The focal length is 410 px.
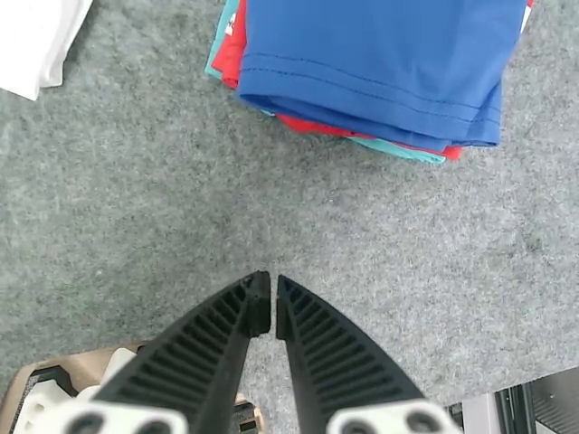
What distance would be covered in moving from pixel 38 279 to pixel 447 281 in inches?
9.76

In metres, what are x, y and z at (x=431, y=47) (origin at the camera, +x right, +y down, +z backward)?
(0.063, -0.080, -0.192)

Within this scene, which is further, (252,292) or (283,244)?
(283,244)

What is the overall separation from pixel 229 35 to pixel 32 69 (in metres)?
0.10

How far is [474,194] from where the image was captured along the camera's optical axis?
0.28m

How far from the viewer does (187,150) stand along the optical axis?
0.750ft

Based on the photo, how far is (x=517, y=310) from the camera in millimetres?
296

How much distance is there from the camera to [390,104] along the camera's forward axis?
19.1 centimetres

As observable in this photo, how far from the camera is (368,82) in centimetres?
18.6

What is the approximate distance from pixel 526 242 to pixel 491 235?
0.097ft

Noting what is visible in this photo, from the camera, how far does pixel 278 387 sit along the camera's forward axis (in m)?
0.26

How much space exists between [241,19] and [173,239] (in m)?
0.12

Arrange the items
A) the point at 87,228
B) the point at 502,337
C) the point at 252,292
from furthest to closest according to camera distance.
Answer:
the point at 502,337
the point at 87,228
the point at 252,292

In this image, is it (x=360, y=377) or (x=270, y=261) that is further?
(x=270, y=261)

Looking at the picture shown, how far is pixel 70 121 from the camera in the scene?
213 mm

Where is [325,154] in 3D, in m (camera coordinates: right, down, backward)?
(0.016, -0.039, -0.248)

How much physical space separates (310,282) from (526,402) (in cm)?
105.3

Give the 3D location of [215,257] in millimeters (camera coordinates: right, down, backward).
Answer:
(-48, 23, -239)

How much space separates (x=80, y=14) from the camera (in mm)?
209

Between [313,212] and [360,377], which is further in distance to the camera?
[313,212]

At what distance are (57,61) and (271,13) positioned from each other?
11.6 centimetres

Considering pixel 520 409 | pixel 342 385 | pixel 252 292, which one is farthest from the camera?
pixel 520 409

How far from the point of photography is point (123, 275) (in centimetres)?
22.7
